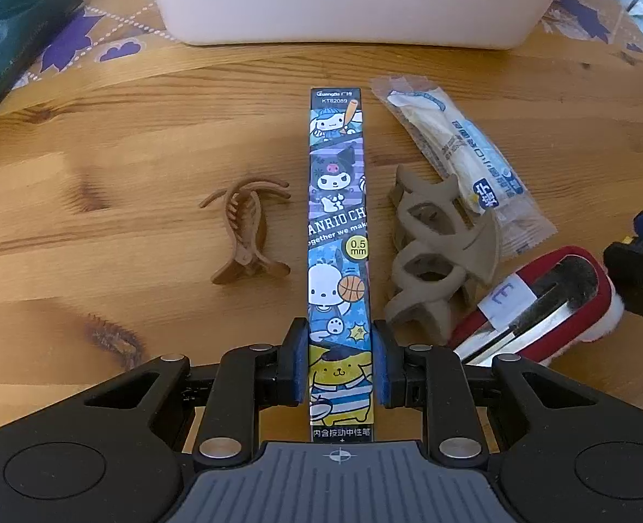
Can you estimate how far the long cartoon-printed pen box at pixel (339, 224) is from the counter at pixel (69, 311)?
approximately 6.4 in
Can you estimate how far the white snack packet at pixel (461, 169) is from the brown hair clip at pixel (247, 237)?
approximately 4.6 in
Can you estimate how far pixel (92, 418) is from pixel (145, 73)?
approximately 9.7 in
Can you estimate how far pixel (128, 250) is from pixel (82, 50)?
approximately 7.1 in
Can you estimate how far pixel (450, 394) is from pixel (56, 275)?
approximately 8.7 in
